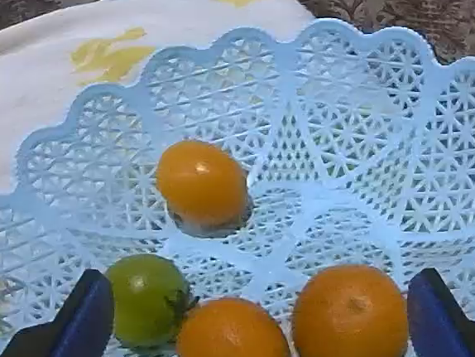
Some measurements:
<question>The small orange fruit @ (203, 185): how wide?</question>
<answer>4.0 centimeters</answer>
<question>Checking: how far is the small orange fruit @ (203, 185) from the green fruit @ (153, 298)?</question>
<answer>5.7 centimeters</answer>
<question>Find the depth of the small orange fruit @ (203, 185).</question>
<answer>21.2 centimeters</answer>
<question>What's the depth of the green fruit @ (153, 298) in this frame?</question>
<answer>17.0 centimeters</answer>
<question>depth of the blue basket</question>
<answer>22.4 centimeters</answer>
